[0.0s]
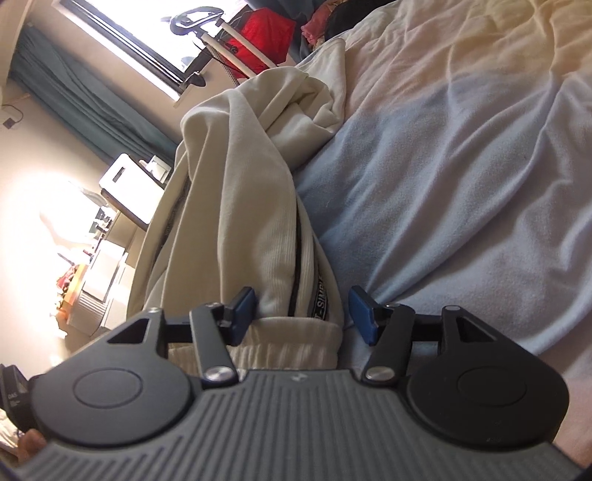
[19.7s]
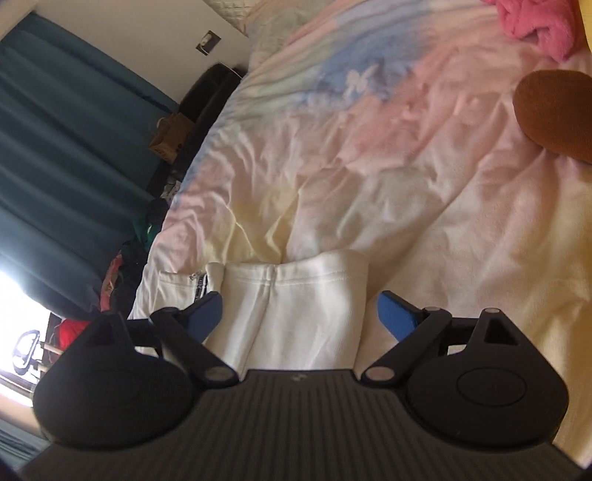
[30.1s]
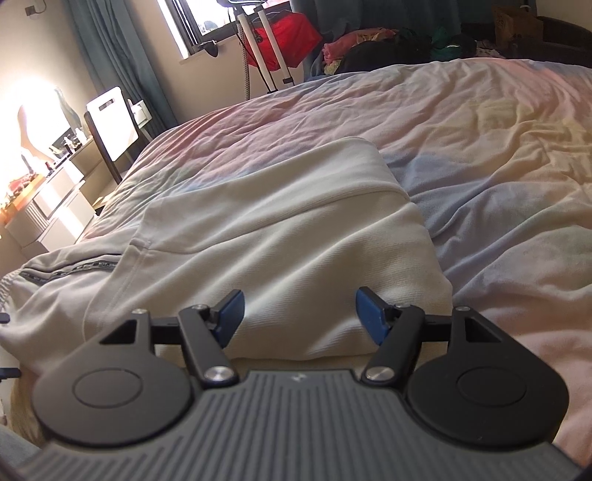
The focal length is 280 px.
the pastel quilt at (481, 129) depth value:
0.314 metres.
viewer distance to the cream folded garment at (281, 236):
0.202 metres.
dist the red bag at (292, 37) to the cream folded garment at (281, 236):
1.262 metres.
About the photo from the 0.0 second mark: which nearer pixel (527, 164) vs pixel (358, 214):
Pixel (527, 164).
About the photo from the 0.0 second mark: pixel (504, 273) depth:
0.101 metres.
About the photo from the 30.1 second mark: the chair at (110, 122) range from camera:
1.121 metres.
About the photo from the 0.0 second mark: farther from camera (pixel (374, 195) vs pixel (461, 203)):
Pixel (374, 195).
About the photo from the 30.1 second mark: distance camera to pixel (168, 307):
0.174 metres.
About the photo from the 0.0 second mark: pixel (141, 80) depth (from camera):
1.415 metres.
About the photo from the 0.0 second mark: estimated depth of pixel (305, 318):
0.120 metres.
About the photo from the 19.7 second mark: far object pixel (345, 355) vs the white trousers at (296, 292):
The white trousers at (296, 292).
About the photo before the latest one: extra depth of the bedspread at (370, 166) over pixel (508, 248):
0.133 metres.
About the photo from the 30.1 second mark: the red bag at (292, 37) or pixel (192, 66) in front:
The red bag at (292, 37).
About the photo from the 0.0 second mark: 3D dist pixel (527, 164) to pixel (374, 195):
0.107 metres.
